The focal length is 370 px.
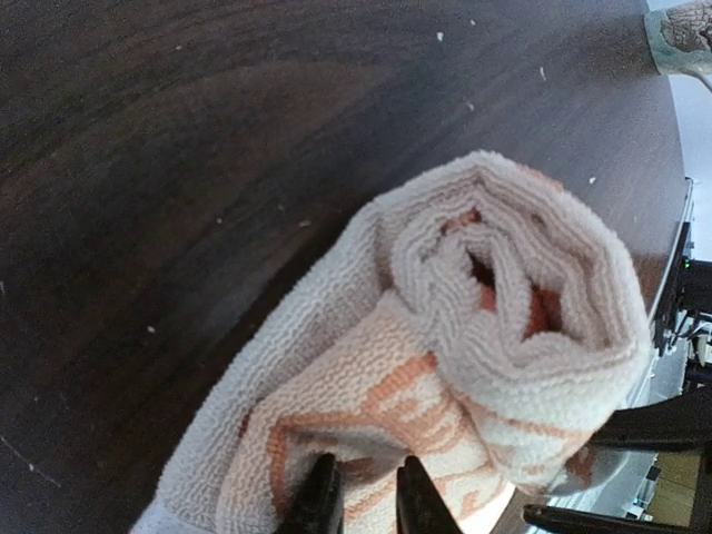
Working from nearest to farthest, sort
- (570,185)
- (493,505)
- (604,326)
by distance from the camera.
1. (604,326)
2. (493,505)
3. (570,185)

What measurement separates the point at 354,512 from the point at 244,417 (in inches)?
1.76

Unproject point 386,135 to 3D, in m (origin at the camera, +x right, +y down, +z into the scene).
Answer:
(0.006, -0.039, 0.096)

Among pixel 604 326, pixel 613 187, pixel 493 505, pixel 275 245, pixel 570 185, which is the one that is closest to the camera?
pixel 604 326

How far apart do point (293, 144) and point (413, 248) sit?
0.037 meters

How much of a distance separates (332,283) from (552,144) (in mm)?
127

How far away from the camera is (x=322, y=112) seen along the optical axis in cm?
8.5

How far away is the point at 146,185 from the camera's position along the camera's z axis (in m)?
0.065

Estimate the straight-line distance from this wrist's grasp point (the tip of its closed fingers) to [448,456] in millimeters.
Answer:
23

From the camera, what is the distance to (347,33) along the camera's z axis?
0.278ft

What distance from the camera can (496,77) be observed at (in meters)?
0.120

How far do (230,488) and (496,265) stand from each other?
0.071 metres

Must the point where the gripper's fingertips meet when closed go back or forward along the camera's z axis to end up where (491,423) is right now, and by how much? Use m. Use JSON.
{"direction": "back", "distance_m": 0.021}

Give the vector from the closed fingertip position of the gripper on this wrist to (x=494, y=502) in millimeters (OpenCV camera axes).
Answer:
(51, 37, 33)

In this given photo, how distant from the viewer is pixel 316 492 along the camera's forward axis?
0.235 feet

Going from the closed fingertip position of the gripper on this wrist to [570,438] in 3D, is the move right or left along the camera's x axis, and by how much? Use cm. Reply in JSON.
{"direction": "right", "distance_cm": 4.2}

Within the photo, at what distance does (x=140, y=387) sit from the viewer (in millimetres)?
69

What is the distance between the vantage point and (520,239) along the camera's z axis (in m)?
0.073

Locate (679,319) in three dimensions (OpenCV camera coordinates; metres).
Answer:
(0.391, 0.052, 0.352)

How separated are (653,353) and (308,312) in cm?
41.7

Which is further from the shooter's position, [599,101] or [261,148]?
[599,101]

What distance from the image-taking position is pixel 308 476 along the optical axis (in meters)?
0.077

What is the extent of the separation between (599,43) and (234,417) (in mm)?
278

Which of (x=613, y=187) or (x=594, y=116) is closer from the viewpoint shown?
(x=594, y=116)

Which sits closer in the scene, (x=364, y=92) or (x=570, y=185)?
(x=364, y=92)

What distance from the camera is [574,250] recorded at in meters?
0.066

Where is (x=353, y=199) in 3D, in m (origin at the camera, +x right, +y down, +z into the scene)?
(-0.003, -0.020, 0.093)
